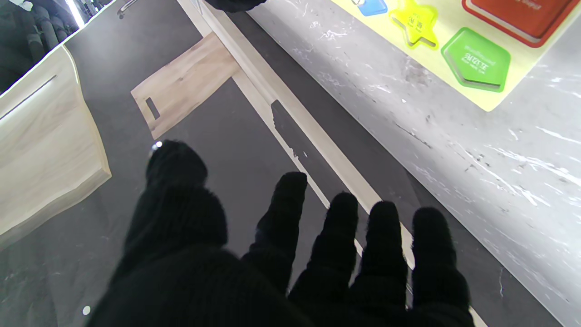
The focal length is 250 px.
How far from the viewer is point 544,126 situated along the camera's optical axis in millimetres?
160

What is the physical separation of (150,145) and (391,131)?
1.857 ft

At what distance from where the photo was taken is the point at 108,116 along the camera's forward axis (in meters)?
0.678

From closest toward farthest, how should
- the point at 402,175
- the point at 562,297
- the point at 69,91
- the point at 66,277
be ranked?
the point at 562,297
the point at 402,175
the point at 66,277
the point at 69,91

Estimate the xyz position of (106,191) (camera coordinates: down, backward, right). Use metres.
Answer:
(0.077, -0.604, -0.457)

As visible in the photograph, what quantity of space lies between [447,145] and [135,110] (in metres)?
0.729

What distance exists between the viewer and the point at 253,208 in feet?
1.822

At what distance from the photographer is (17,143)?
0.697 metres

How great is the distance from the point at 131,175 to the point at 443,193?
669mm

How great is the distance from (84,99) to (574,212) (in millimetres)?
964

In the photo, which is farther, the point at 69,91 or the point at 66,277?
the point at 69,91

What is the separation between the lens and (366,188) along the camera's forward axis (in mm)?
496

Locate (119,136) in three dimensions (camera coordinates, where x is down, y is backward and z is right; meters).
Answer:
(-0.062, -0.650, -0.457)

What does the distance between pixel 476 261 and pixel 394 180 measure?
0.599ft

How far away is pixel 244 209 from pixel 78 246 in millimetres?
406

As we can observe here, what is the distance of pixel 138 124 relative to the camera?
65.2cm

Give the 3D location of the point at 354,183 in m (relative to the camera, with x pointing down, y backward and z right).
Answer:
(0.046, -0.506, 0.126)

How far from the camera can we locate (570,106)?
0.137 meters

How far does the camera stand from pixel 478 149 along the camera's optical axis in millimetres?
236

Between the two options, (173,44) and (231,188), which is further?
(173,44)

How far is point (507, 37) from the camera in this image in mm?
137

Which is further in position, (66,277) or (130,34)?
(130,34)

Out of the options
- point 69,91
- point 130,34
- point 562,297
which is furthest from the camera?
point 130,34
